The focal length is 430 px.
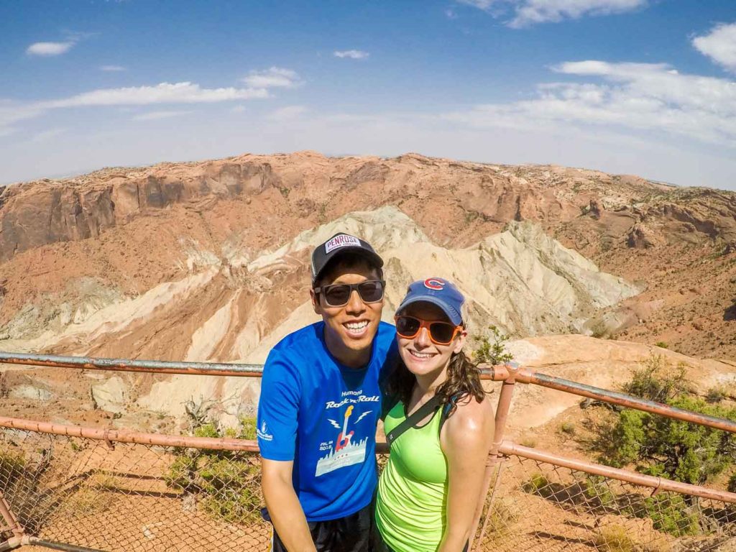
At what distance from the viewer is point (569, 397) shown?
531 inches

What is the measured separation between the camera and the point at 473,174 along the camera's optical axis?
7388 centimetres

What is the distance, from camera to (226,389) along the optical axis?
2380 cm

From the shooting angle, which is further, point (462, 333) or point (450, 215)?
point (450, 215)

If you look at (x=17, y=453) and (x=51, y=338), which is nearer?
(x=17, y=453)

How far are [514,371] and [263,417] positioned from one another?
152 centimetres

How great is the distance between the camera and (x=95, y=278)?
2178 inches

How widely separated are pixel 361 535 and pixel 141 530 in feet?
10.7

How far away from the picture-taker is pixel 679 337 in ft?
89.1

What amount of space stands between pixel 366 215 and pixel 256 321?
32.2 metres

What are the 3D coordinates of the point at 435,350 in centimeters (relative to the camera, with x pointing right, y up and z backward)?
(33, -36, -206)

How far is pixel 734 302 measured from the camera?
28391 millimetres

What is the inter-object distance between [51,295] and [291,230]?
114ft

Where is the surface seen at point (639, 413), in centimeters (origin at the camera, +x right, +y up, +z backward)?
(562, -285, -881)

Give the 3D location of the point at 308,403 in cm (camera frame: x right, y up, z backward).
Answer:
(-28, -60, -200)

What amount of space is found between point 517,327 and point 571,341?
636 inches

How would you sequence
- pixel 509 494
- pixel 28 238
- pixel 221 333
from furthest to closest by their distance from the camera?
pixel 28 238, pixel 221 333, pixel 509 494

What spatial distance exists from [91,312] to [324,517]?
2368 inches

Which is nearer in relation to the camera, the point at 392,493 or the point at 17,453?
the point at 392,493

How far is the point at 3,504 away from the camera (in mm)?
3500

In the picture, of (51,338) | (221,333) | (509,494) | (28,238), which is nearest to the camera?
(509,494)

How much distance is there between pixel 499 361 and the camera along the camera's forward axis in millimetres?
15188

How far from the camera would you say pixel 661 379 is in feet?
44.7
